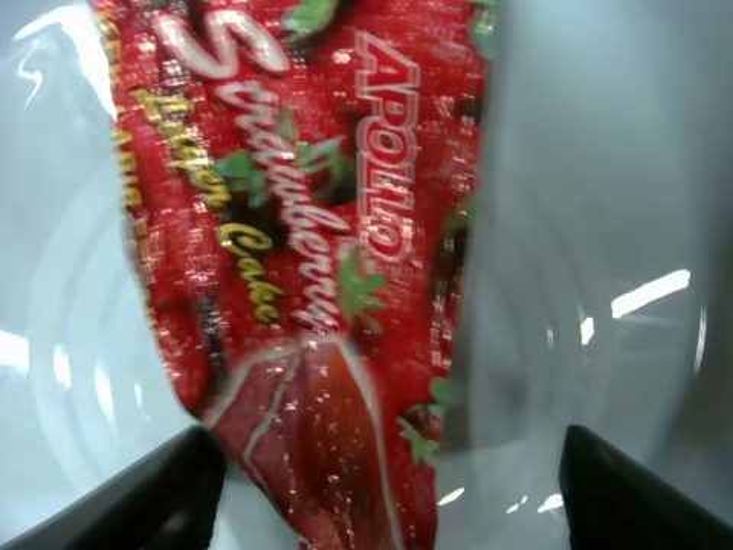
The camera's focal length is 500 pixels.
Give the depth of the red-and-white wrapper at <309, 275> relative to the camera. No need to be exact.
8cm
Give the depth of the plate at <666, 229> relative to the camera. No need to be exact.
9cm
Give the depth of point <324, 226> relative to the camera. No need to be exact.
7cm
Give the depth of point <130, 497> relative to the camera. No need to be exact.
7cm
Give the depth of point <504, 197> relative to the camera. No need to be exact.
9cm
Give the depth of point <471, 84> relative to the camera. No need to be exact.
7cm
